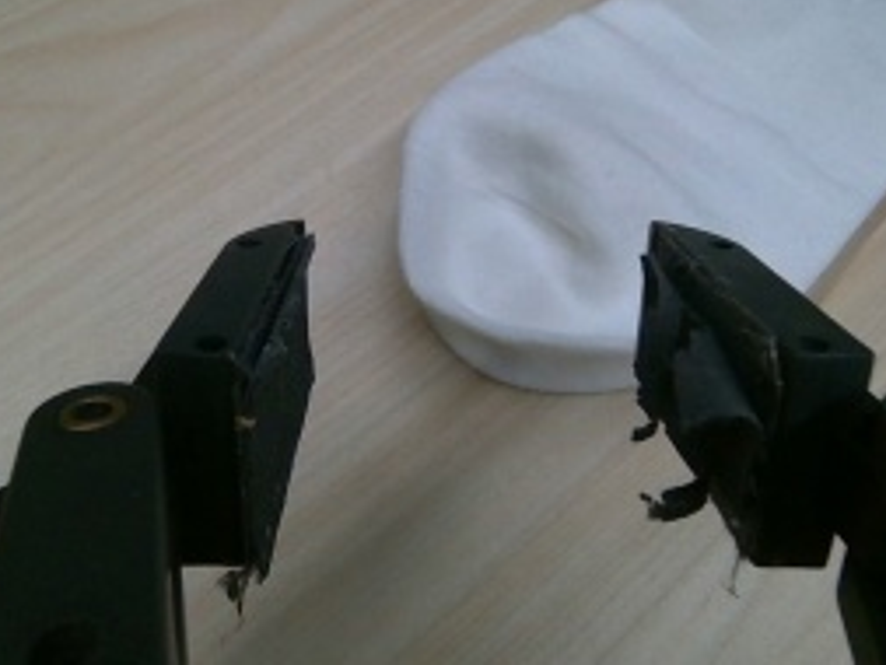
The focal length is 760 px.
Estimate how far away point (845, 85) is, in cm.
18.9
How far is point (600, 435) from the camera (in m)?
0.14
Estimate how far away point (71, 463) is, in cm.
6.2
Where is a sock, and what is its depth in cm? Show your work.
Pixel: (705, 124)
Edge pixels: (610, 1), (815, 285)
Size in the image = √((815 - 610)² + (285 - 1)²) = 350 px
Actual size ≈ 8.5 cm
Depth = focal length × actual size / size in the image = 760 × 8.5 / 350 = 18.5 cm
